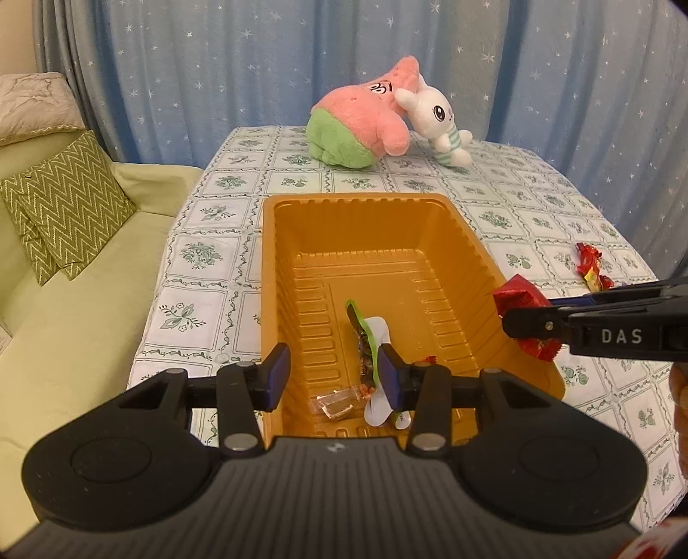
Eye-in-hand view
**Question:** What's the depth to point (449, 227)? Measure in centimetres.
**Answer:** 34.0 centimetres

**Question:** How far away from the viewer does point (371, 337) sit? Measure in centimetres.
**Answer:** 25.2 centimetres

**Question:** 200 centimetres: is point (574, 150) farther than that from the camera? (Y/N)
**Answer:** N

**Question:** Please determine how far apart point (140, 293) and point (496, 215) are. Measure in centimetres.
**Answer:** 83.6 centimetres

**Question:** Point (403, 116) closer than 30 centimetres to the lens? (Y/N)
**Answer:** N

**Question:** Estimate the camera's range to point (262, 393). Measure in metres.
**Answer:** 0.096 metres

